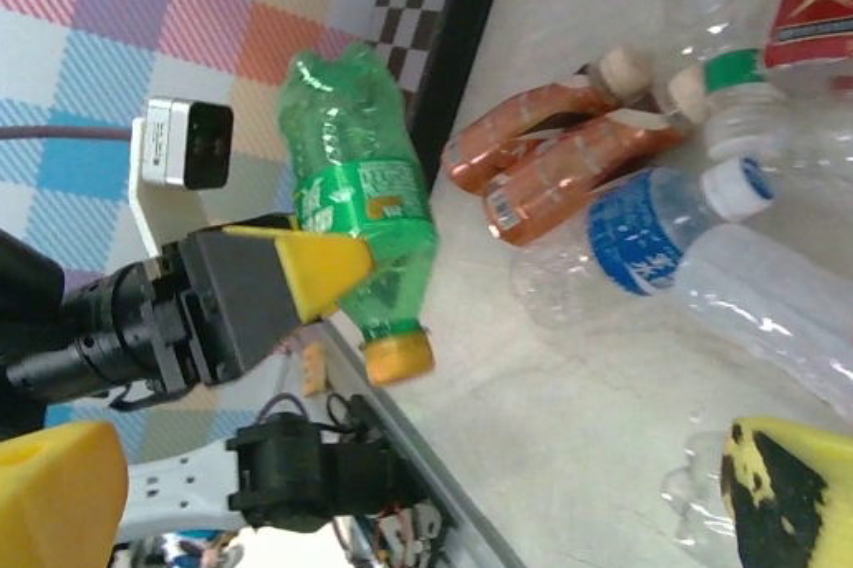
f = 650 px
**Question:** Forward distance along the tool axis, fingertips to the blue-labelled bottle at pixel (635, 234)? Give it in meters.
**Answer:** 0.235 meters along the approach axis.

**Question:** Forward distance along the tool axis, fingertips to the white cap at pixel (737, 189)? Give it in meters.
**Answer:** 0.221 meters along the approach axis.

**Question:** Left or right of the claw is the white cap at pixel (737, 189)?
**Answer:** Easy: right.

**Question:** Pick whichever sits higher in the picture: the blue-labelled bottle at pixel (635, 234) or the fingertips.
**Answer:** In the picture, the blue-labelled bottle at pixel (635, 234) appears higher than the fingertips.

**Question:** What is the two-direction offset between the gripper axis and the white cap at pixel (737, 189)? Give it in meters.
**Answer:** To center the white cap at pixel (737, 189) on the tool axis, the gripper moves 0.157 meters to the right and 0.059 meters down.

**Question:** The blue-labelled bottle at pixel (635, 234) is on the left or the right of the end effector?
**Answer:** I'm going with right.

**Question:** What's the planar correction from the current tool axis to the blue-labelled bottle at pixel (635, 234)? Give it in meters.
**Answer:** Shift 0.116 meters to the right and 0.092 meters down.

